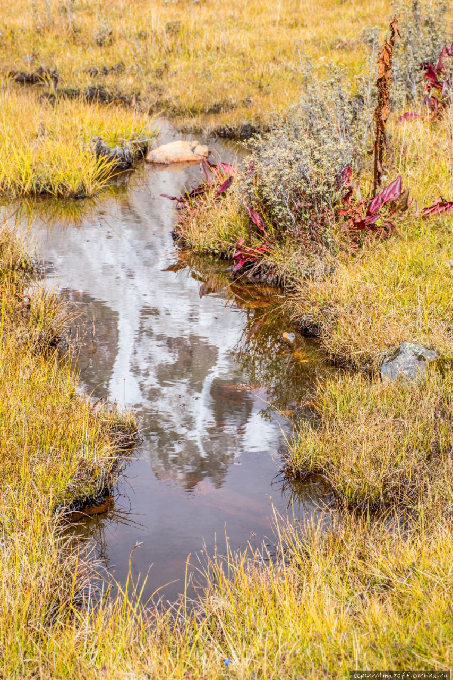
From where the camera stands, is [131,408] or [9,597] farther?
[131,408]

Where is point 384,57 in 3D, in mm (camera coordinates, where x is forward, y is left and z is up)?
(4750, -1232, 2202)

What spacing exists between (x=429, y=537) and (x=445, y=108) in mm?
6363

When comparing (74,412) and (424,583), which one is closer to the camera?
(424,583)

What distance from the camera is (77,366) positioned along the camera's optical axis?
432cm

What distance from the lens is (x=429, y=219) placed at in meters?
5.23

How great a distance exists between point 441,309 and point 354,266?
3.12ft

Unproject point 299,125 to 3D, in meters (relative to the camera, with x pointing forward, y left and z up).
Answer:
(6.58, -0.79, 2.32)

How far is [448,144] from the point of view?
6.35 metres

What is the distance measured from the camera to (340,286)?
4781 mm

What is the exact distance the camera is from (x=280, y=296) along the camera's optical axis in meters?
5.45

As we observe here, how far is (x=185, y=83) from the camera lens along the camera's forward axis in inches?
487

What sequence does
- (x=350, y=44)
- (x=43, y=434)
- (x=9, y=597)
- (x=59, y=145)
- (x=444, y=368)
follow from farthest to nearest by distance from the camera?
1. (x=350, y=44)
2. (x=59, y=145)
3. (x=444, y=368)
4. (x=43, y=434)
5. (x=9, y=597)

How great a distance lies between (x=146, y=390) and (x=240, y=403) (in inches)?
25.4

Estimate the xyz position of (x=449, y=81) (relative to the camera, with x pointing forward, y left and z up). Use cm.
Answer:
(762, -279, 324)

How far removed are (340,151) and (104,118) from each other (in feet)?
15.9

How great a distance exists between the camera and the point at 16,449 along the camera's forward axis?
2957 millimetres

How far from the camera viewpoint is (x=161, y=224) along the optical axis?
24.0ft

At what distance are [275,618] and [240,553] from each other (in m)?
0.57

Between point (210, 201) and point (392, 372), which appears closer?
point (392, 372)

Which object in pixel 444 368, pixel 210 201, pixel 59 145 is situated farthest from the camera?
pixel 59 145

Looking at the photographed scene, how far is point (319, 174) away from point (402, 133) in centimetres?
204

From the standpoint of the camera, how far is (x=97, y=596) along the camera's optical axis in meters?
2.48
